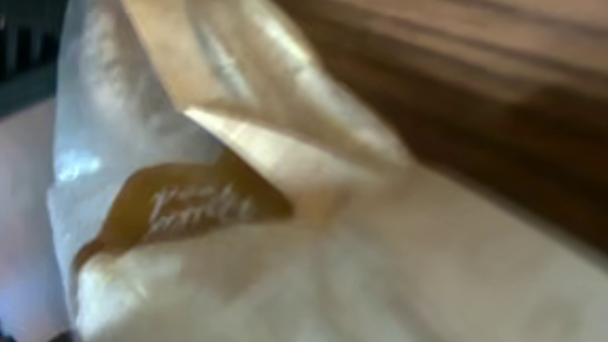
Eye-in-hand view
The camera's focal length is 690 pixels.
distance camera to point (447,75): 10.1 centimeters
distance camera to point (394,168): 10.7 centimeters
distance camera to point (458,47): 9.8 centimeters
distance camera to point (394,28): 10.6 centimeters
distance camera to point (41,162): 31.0 centimeters
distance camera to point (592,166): 8.8 centimeters
